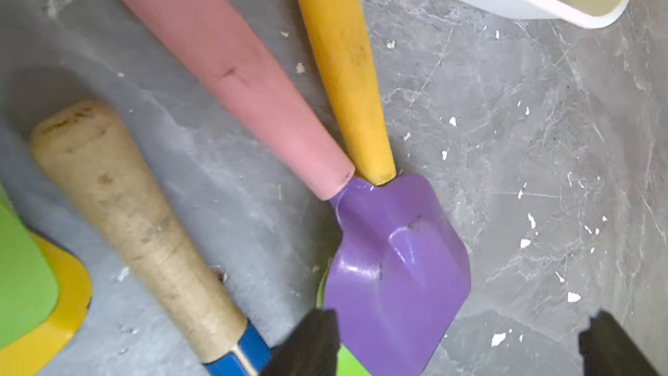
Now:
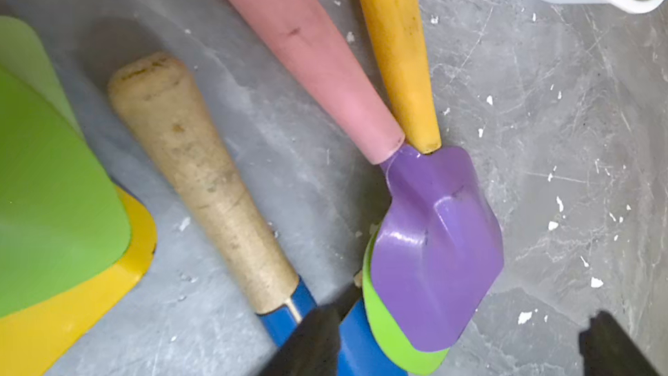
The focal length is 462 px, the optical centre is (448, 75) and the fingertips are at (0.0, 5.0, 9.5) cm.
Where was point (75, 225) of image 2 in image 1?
out of view
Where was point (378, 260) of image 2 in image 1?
[331, 299]
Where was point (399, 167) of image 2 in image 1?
[349, 202]
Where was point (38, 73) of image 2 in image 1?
out of view
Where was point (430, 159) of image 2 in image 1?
[384, 190]
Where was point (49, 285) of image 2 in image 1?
out of view
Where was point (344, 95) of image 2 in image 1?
[286, 132]
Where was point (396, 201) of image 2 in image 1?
[347, 237]
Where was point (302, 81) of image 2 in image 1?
[242, 120]
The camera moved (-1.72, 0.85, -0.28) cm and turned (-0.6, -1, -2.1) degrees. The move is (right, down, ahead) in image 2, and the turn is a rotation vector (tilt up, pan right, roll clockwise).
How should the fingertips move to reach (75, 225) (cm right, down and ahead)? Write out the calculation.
In image 1: out of view, so can't triangulate
Depth: about 12.6 cm
Right of the camera: about -10.2 cm
Down from the camera: about 3.9 cm
Offset = (right, down, depth) - fingertips = (-10.2, 3.9, 12.6) - (0.0, 5.0, 9.5) = (-10.2, -1.1, 3.1) cm
Between the fingers? no
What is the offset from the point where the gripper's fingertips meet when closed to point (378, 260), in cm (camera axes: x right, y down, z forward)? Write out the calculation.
In image 1: (331, 299)
Lens distortion: small
Without the rotation = (331, 299) rotated by (0.6, 1, 2.1) degrees = (332, 288)
Shift in x = 332 - 378 = -46 px
Pixels from centre = 332 - 448 = -116 px
Depth = (focal length * move right - pixels from centre * move ahead) / shift = (462 * (-1.72) - (-116) * (-0.28)) / (-46) = (-794.64 - 32.48) / (-46) = -827.12 / (-46) = 18.0 cm
Right of the camera: about -2.7 cm
Down from the camera: about 6.7 cm
Offset = (right, down, depth) - fingertips = (-2.7, 6.7, 18.0) - (0.0, 5.0, 9.5) = (-2.7, 1.7, 8.5) cm
Between the fingers? no
